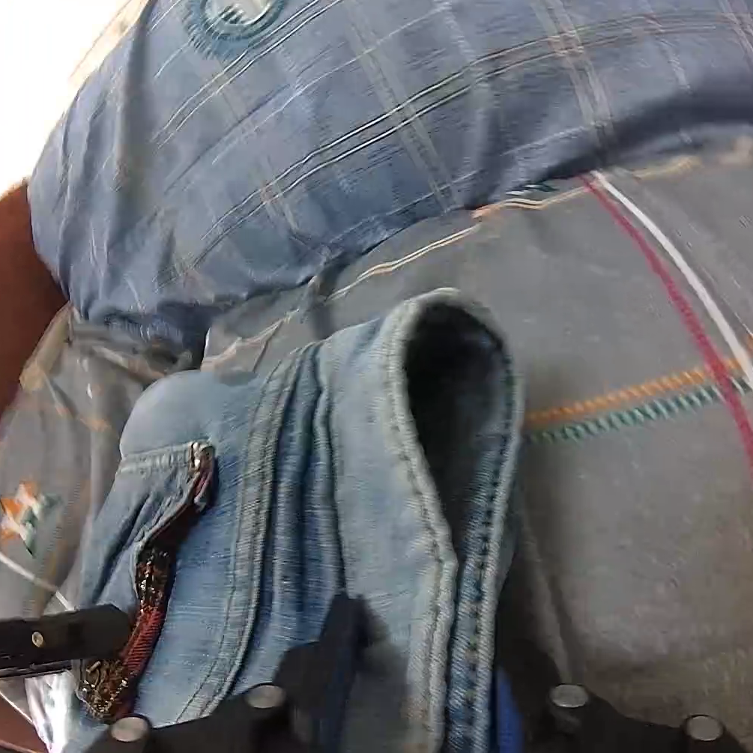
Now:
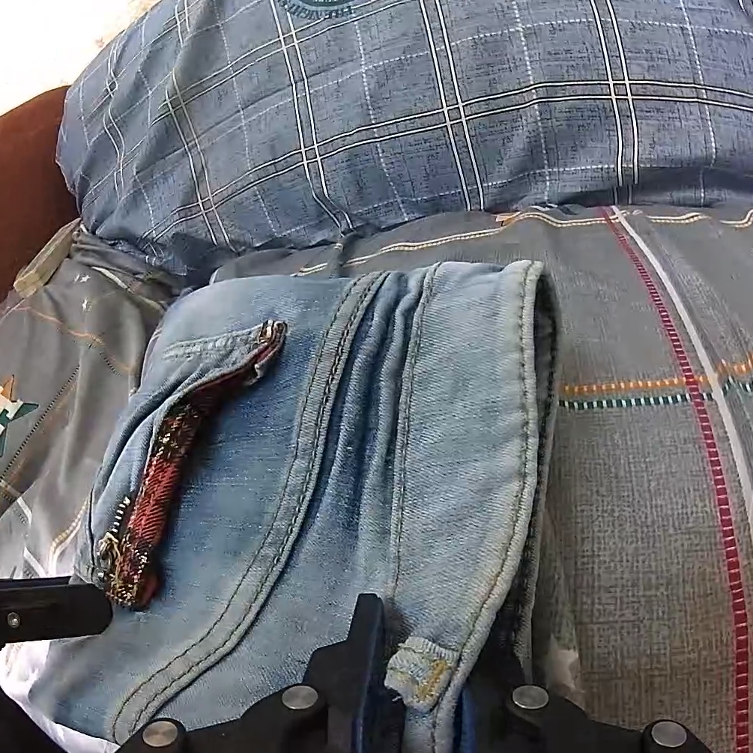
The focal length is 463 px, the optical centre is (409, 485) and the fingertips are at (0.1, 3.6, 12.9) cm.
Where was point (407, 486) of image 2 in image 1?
[345, 571]
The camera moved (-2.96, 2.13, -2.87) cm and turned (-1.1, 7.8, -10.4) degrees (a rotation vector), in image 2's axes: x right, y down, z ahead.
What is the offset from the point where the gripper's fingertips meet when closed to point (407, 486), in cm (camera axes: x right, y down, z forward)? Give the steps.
Match in image 1: (345, 571)
Lens distortion: small
Corrected for the turn = (345, 571) rotated by (1.1, -7.8, 10.4) degrees = (265, 545)
Parallax in x = 265 - 407 = -142 px
Pixels from centre = 265 - 409 = -144 px
Depth = (focal length * move right - pixels from centre * move ahead) / parallax = (463 * (-2.96) - (-144) * (-2.87)) / (-142) = (-1370.48 - 413.28) / (-142) = -1783.76 / (-142) = 12.6 cm
Right of the camera = (x - centre x) * depth / focal length = (407 - 409) * 12.6 / 463 = -0.1 cm
Down from the camera = (y - centre y) * depth / focal length = (486 - 485) * 12.6 / 463 = 0.0 cm
From the fingertips = (right, down, depth) - fingertips = (-0.1, 0.0, 12.6) - (0.1, 3.6, 12.9) = (-0.2, -3.6, -0.3) cm
Between the fingers? no
